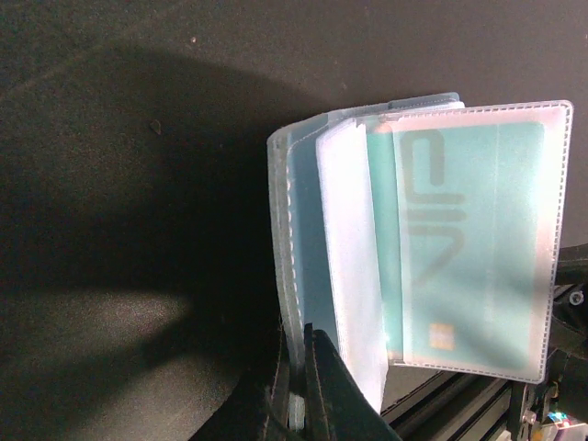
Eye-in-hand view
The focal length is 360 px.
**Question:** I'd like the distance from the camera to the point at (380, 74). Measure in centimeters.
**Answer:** Approx. 13.8 cm

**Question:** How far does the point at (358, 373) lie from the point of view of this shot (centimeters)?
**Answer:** Approx. 11.0 cm

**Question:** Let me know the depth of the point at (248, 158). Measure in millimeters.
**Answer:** Approx. 105 mm

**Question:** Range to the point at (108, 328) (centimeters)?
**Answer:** Approx. 8.6 cm

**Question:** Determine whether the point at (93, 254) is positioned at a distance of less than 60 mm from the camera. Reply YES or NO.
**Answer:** NO

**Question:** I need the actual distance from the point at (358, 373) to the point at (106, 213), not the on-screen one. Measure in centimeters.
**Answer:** Approx. 8.4 cm

